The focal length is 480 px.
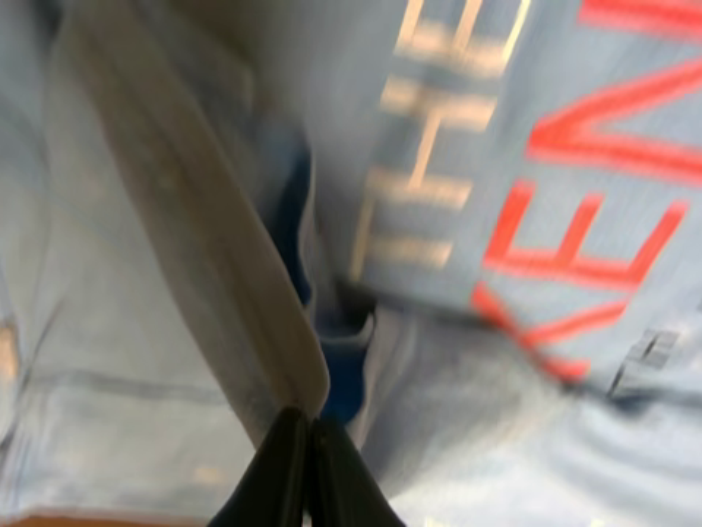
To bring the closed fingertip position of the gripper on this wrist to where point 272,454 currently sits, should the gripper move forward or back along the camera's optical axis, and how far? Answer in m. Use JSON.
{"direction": "back", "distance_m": 0.023}

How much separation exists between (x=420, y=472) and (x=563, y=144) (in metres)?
0.159

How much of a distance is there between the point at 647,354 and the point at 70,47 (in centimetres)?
22.0

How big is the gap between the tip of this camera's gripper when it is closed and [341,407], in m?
0.103

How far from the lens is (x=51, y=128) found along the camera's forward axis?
134mm

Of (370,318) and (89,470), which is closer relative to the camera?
(370,318)

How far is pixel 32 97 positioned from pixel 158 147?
39 millimetres

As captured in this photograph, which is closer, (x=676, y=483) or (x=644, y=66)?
(x=644, y=66)

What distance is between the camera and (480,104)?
132 mm

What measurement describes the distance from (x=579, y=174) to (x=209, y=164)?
0.355 ft

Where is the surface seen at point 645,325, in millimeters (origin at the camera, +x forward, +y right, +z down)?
(180, 106, 23)

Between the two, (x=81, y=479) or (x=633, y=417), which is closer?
(x=633, y=417)

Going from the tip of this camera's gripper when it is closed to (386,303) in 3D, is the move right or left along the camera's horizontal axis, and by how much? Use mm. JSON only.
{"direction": "right", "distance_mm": 21}

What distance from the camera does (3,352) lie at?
185mm

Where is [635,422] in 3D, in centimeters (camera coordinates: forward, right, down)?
(20.6, 11.8, 6.6)

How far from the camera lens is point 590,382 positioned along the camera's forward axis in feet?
0.651

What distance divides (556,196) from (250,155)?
3.65 inches

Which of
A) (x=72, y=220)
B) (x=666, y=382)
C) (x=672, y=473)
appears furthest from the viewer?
(x=672, y=473)

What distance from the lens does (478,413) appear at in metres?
0.200

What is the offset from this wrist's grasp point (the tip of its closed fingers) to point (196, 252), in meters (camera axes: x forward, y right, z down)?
(0.046, -0.038, -0.037)

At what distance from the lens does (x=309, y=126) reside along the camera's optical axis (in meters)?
0.134

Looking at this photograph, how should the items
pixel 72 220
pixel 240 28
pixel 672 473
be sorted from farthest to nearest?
pixel 672 473
pixel 72 220
pixel 240 28

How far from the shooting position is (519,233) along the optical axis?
0.156 m

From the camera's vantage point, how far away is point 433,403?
199 mm

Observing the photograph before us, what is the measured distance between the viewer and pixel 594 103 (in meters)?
0.132

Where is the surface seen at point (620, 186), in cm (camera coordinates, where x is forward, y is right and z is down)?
(14.7, 7.9, -2.3)

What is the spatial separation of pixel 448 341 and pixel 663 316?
0.075m
